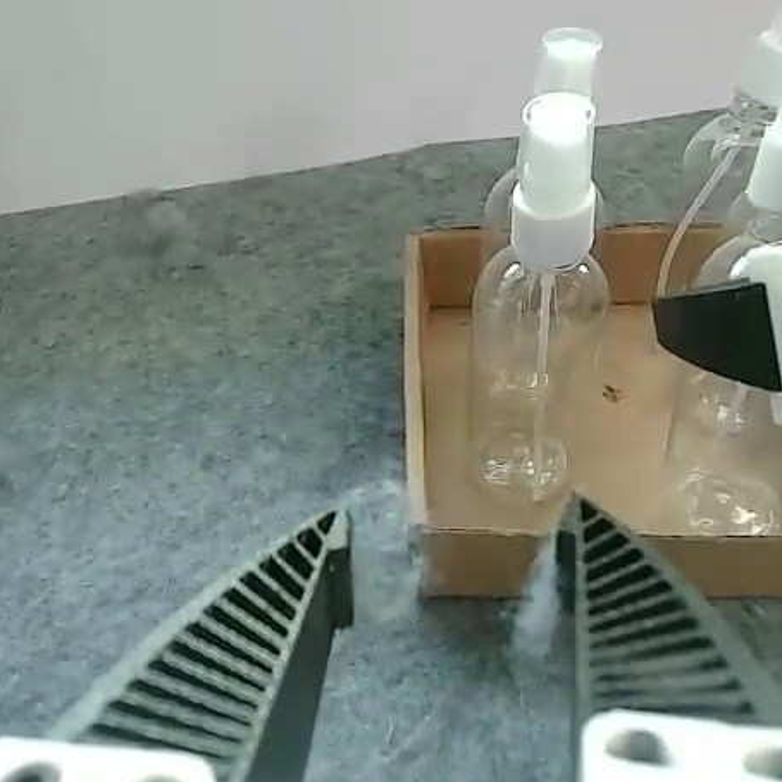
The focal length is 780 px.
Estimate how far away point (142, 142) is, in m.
0.417
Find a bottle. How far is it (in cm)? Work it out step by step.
Pixel: (541, 291)
Endpoints: (478, 283), (607, 311)
Size in the image = sqrt((607 - 478)^2 + (311 - 283)^2) = 132 px
True size: about 3.9 cm
Depth = focal length * true size / size in the image = 780 * 3.9 / 132 = 23.0 cm
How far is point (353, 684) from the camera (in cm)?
24.4
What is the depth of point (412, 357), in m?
0.283
